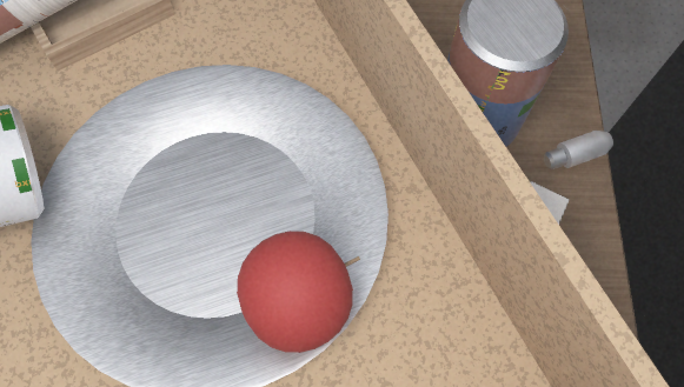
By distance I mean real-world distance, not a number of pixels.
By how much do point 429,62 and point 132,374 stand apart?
0.843 ft

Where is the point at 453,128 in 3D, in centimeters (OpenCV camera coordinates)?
(6.5, -3.8, 38.4)

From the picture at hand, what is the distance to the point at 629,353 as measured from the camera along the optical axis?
319 millimetres

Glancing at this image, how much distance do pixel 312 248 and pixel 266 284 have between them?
33 mm

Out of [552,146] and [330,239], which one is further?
[552,146]

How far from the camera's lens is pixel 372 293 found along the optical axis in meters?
0.448

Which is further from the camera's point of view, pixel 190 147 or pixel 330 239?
pixel 190 147

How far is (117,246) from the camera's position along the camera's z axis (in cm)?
45.5

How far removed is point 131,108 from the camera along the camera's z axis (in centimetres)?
48.3

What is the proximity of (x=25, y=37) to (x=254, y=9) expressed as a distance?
0.583 feet

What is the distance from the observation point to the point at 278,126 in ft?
1.590

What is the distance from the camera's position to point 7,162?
39.6 cm

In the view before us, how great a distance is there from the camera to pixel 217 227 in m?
0.460

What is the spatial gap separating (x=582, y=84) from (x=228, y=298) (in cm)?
31.3

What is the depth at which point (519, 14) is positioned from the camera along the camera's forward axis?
390 millimetres

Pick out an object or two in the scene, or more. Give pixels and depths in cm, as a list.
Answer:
- tray [106, 9]: 52.8 cm
- plug [579, 149]: 47.1 cm

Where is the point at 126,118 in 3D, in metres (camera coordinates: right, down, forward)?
(-0.154, -0.054, 0.481)
